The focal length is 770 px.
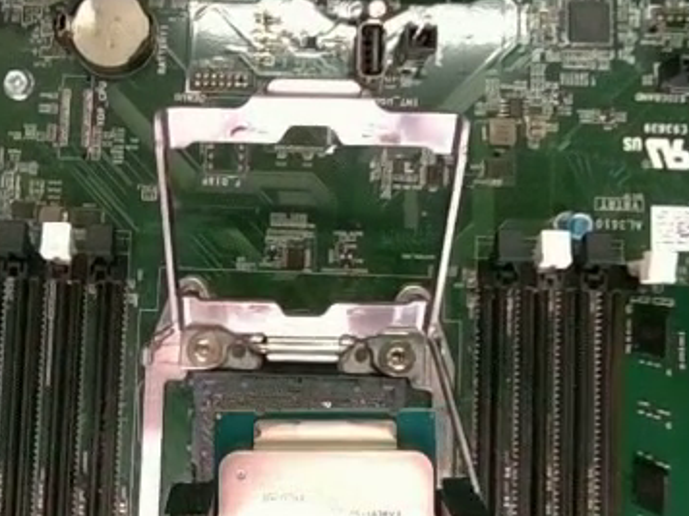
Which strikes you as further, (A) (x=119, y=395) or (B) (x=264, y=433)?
(A) (x=119, y=395)

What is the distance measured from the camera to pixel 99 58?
0.600 ft

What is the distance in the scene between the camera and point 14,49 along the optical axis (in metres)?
0.19

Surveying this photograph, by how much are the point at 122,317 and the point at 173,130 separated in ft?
0.20

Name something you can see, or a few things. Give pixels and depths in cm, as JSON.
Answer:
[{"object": "cover", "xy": [304, 111], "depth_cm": 14.5}]

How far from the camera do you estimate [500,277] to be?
0.624ft

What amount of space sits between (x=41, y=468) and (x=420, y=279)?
0.10 metres

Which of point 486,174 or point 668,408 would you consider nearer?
point 668,408

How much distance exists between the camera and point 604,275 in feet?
0.61

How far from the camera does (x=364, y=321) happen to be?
0.618 ft

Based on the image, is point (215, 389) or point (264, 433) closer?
point (264, 433)

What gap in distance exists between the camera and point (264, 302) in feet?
0.61

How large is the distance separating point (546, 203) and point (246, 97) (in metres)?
0.08

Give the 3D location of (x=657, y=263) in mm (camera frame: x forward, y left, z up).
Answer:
(179, -70, -1)

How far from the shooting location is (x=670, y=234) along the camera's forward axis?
0.20 meters

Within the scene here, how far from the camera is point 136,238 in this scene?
189 mm

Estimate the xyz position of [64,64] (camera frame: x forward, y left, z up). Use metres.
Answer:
(0.188, 0.071, 0.049)
